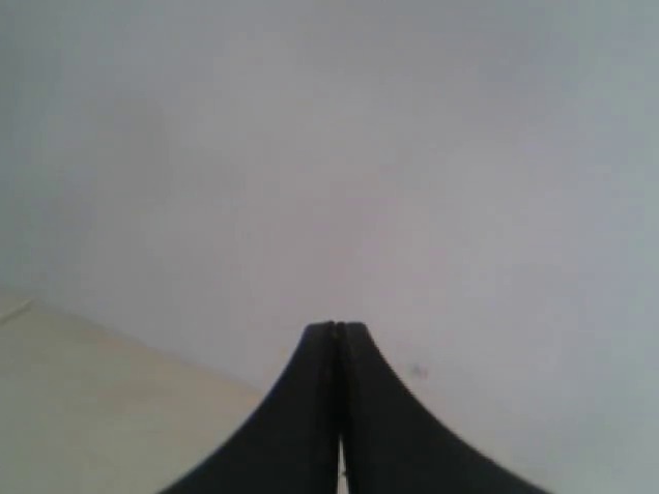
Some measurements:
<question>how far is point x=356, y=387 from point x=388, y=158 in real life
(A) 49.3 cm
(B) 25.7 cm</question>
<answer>A</answer>
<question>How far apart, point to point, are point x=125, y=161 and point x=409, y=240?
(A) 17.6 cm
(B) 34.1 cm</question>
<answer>B</answer>
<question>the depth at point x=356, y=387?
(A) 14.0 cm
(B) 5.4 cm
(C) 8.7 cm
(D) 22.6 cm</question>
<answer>C</answer>
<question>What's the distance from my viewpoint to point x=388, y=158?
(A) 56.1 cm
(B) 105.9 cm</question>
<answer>A</answer>
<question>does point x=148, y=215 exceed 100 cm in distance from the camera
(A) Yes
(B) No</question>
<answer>B</answer>
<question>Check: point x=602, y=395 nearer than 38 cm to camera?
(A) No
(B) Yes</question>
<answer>A</answer>
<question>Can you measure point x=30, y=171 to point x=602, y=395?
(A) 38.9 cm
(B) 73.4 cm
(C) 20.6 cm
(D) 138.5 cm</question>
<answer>B</answer>
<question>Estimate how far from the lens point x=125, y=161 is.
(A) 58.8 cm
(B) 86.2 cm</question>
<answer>A</answer>
